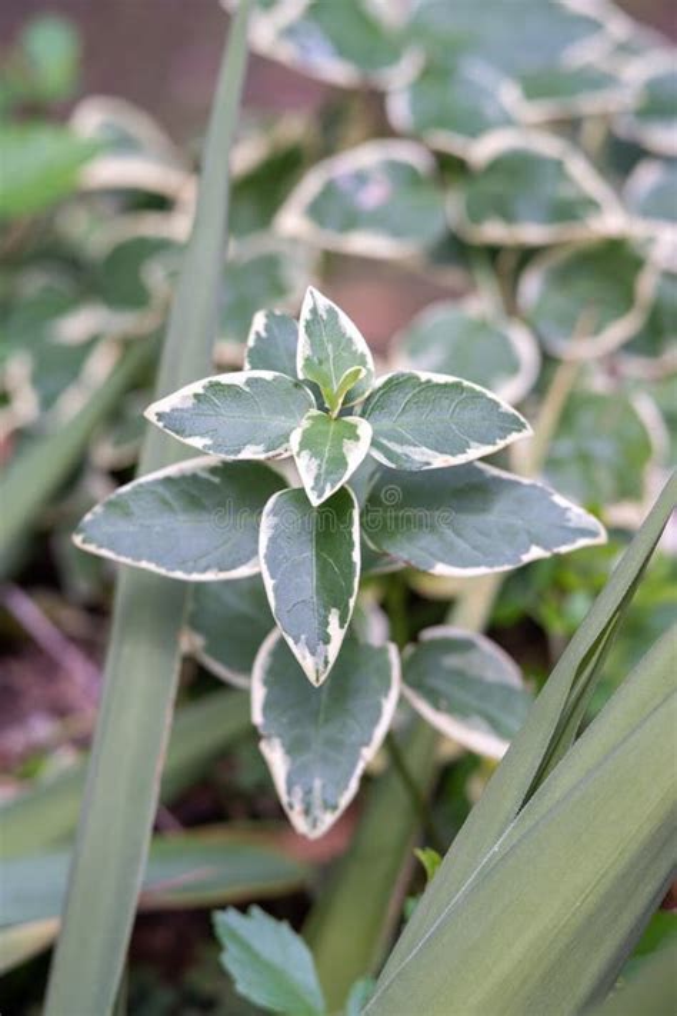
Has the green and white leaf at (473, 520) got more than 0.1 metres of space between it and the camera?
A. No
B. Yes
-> B. Yes
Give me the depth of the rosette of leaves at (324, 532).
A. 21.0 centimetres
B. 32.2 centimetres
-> B. 32.2 centimetres
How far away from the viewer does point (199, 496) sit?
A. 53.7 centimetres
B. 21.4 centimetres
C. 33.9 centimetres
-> C. 33.9 centimetres
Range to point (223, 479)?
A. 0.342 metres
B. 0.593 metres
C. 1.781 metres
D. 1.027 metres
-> A. 0.342 metres
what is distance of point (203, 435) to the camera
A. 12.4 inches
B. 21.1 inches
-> A. 12.4 inches
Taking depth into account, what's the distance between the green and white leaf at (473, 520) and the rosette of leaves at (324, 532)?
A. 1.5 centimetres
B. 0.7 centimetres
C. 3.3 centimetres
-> C. 3.3 centimetres
